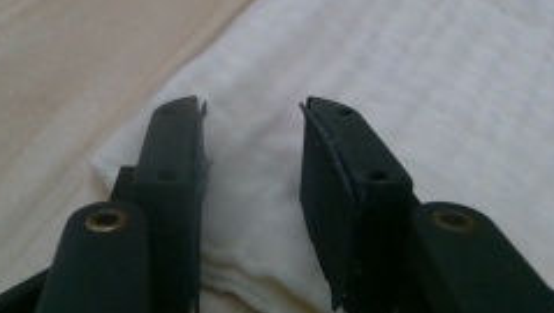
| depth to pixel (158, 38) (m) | 0.13 |
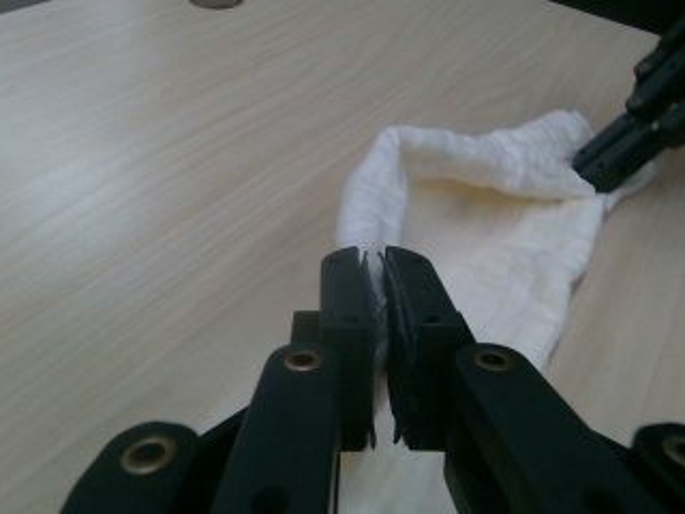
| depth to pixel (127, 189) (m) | 0.24 |
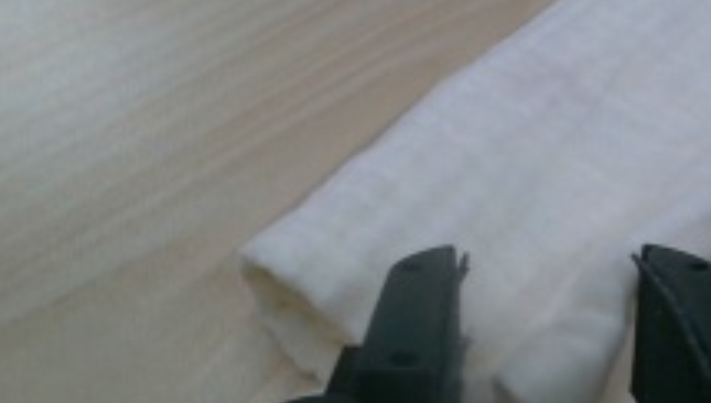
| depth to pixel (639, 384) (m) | 0.09 |
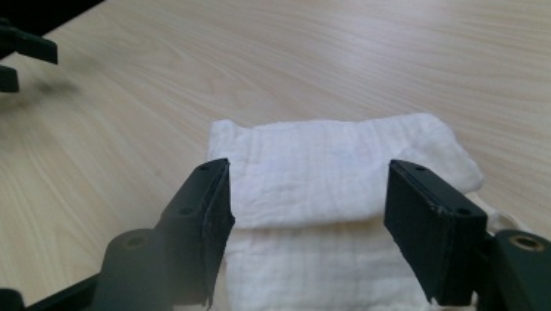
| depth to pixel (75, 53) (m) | 0.42 |
